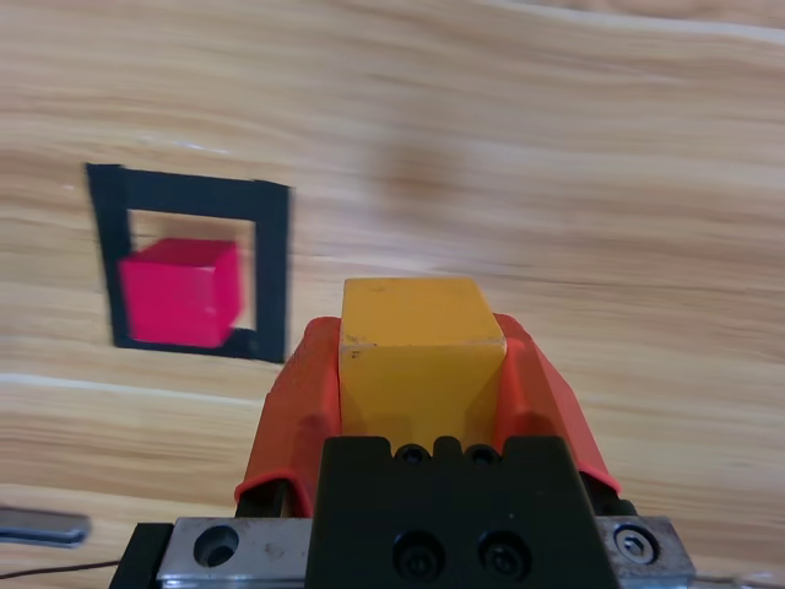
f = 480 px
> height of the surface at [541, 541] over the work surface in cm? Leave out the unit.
18.9
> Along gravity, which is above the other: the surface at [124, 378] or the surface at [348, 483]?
surface at [348, 483]
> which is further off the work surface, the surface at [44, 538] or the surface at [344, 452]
surface at [344, 452]
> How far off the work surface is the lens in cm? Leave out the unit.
23.5
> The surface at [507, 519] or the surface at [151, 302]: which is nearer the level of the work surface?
surface at [151, 302]
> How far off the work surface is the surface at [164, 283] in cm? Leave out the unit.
3.9
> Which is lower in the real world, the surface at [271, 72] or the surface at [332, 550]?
surface at [271, 72]
